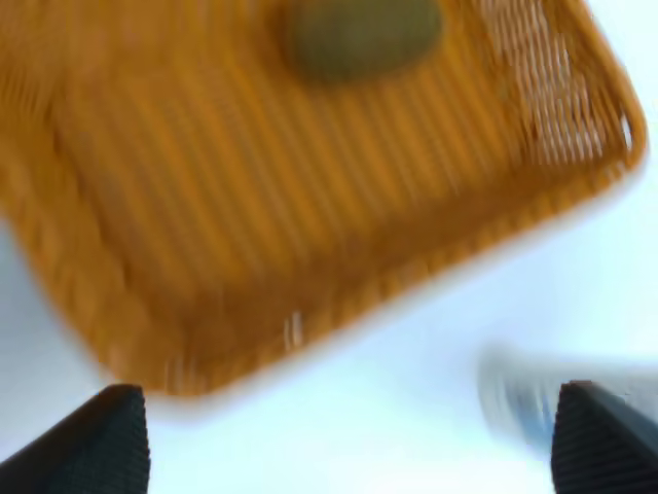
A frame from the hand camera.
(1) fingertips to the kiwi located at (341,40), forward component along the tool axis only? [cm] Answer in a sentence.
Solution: To be level with the kiwi located at (341,40), the gripper must still advance 22.4 centimeters.
